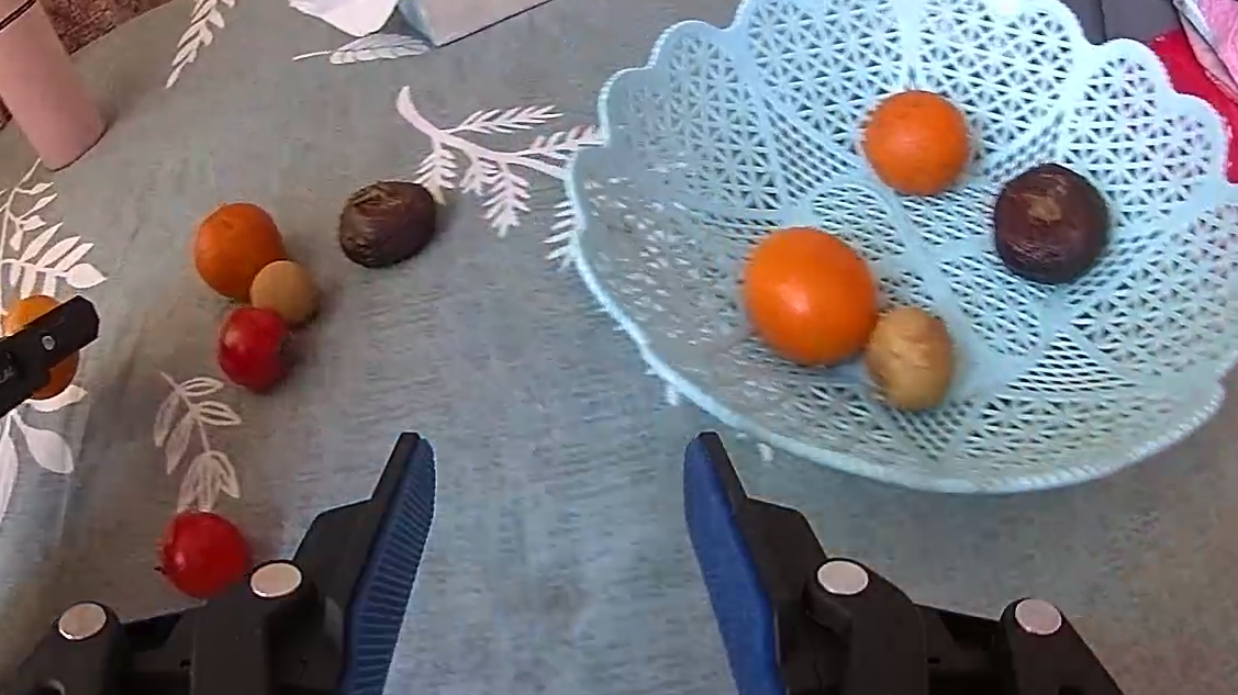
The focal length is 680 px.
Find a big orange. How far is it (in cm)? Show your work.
Pixel: (807, 283)
Opposite edges: (810, 228), (810, 365)
Size in the image = 365 - 228 = 137 px
Physical size ≈ 3.8 cm
Depth = focal length * physical size / size in the image = 680 * 3.8 / 137 = 18.9 cm
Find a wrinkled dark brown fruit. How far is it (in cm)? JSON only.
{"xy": [1051, 220], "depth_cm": 16.6}
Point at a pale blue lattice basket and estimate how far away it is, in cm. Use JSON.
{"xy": [734, 135], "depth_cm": 24.0}
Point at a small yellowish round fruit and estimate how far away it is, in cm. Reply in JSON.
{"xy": [282, 289], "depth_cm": 23.6}
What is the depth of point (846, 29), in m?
0.238
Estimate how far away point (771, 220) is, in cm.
23.1
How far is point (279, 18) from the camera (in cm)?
47.5
